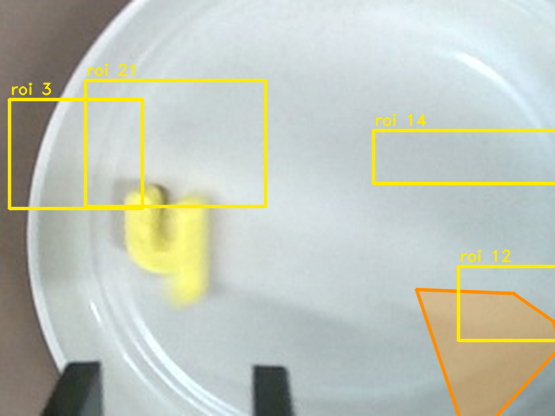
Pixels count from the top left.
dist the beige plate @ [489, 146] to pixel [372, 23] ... 52mm.
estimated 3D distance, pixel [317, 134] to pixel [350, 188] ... 20mm.
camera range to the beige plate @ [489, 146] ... 234mm.
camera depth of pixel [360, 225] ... 241mm.
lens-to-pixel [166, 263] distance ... 238mm.
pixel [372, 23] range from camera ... 216mm.
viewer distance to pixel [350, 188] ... 237mm.
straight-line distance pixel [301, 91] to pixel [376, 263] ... 60mm.
